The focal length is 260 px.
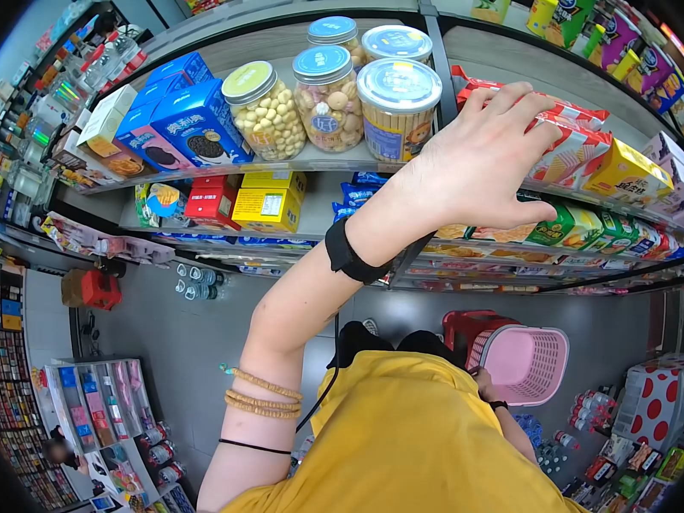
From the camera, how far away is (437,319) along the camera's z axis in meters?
1.613

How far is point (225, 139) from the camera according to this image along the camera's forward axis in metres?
0.291

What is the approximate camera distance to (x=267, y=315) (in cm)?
28.1

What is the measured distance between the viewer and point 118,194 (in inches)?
24.61

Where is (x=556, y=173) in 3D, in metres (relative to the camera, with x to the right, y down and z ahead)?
(0.294, -0.112, 0.259)

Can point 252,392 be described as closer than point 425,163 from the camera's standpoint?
No

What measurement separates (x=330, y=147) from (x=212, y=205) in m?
0.271

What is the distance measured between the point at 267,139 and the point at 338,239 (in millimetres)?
165

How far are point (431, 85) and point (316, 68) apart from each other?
0.118m

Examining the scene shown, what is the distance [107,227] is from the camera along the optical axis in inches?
25.51

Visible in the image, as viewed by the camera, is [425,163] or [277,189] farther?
[277,189]

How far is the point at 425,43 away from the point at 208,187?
0.460m

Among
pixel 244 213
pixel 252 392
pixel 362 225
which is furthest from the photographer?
pixel 244 213

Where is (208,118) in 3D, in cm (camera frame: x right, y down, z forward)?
(-15.7, -15.9, 24.6)

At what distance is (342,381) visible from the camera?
51.6 cm

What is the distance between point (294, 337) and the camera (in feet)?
0.918

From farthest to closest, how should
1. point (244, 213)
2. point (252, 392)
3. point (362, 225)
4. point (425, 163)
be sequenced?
point (244, 213), point (252, 392), point (362, 225), point (425, 163)

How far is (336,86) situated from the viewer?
250 millimetres

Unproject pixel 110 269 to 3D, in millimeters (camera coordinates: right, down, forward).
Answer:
(-1958, 121, 1578)

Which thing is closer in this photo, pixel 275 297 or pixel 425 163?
pixel 425 163

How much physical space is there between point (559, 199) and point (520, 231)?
0.411 ft

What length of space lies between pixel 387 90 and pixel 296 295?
223 mm

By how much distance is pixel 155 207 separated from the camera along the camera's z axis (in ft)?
1.665
